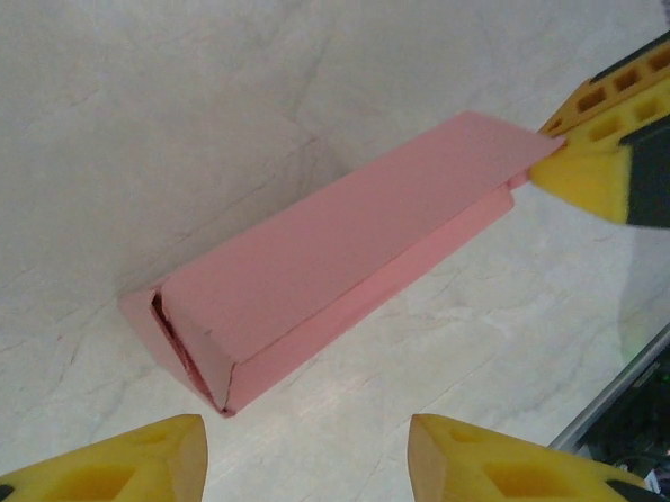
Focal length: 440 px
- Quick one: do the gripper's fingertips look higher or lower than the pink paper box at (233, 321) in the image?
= lower
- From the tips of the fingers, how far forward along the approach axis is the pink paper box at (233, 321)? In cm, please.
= 2.8
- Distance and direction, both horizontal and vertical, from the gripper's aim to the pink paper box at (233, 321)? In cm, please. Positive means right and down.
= [-1.8, -1.1]
